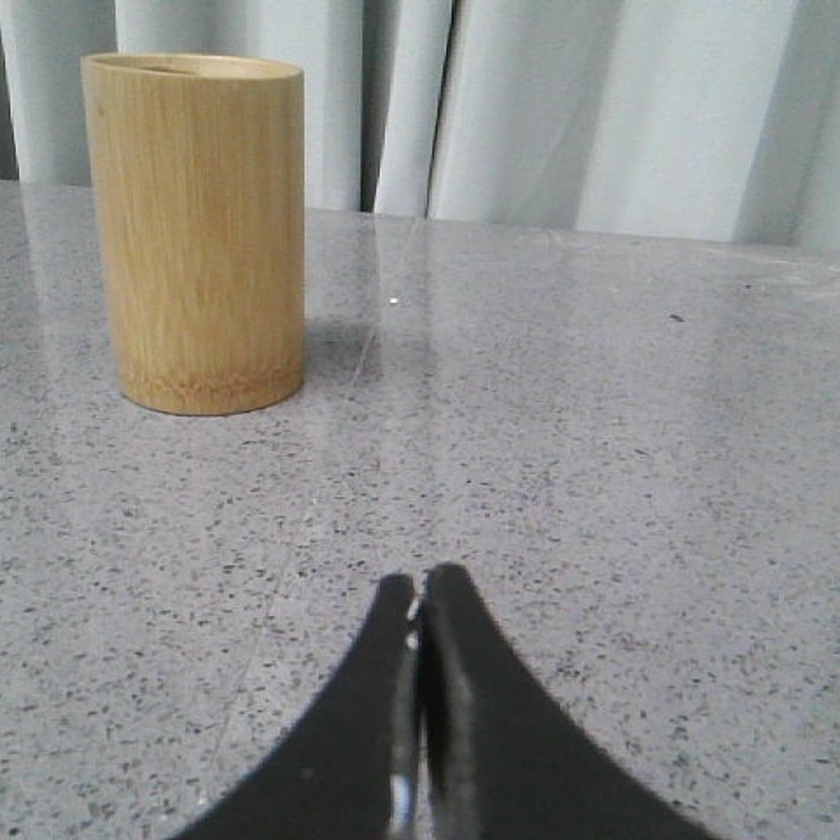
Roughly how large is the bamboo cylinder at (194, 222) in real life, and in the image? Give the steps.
True span ≈ 14.9 cm
Endpoints: (194, 55), (194, 415)
Span in the image = 415 - 55 = 360 px
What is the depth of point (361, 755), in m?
0.072
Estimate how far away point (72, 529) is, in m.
0.270
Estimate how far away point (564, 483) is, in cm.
31.6
